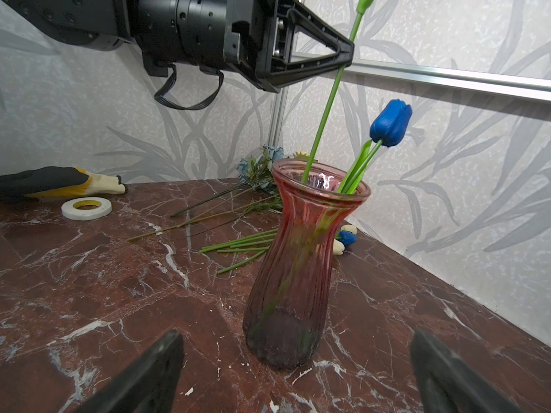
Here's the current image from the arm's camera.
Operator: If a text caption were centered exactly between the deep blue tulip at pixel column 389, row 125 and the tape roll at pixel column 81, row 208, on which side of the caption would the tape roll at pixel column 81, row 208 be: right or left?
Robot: left
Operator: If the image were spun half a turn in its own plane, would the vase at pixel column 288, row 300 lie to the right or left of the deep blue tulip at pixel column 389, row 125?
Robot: right
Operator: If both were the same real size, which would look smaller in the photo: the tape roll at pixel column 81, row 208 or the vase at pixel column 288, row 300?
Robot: the tape roll
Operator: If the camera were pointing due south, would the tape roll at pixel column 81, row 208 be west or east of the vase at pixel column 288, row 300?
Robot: east
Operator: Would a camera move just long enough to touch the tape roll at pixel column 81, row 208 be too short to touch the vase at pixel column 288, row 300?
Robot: no
